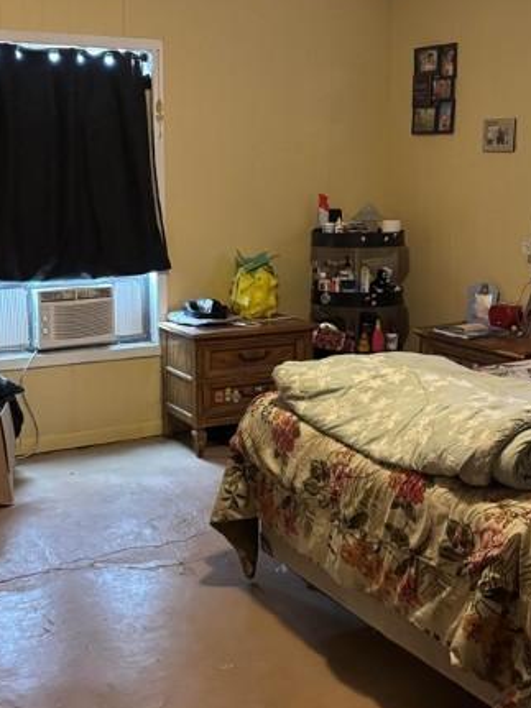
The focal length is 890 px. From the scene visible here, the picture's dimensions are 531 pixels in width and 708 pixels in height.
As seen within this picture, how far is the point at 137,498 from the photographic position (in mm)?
3965

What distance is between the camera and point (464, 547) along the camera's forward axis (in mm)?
2166

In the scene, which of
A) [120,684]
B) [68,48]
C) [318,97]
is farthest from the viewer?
[318,97]

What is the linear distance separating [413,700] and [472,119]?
3.12 m

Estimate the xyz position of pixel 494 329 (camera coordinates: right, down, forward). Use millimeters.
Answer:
(1089, -123, 4380)

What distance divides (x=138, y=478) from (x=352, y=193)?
2156mm

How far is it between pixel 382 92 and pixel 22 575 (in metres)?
3.45

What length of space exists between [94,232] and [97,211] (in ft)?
0.36

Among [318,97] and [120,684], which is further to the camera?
[318,97]

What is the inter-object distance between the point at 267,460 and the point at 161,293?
206cm

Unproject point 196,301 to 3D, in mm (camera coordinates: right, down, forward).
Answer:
(-371, -283, 4766)

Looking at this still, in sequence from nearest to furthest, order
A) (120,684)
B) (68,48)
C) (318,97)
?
(120,684) < (68,48) < (318,97)

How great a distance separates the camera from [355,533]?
8.19 ft

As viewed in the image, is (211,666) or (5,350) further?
(5,350)

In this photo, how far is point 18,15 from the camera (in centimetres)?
411

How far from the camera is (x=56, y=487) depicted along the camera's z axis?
4.09m

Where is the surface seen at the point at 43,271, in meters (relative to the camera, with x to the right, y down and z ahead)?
(-1.10, -0.41, 4.37)

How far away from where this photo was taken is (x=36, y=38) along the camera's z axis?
13.7 feet

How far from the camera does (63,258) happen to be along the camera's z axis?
4.42 metres

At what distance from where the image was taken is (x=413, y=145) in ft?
16.8

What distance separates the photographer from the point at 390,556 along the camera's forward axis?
238 centimetres

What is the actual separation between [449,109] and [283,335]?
152 cm
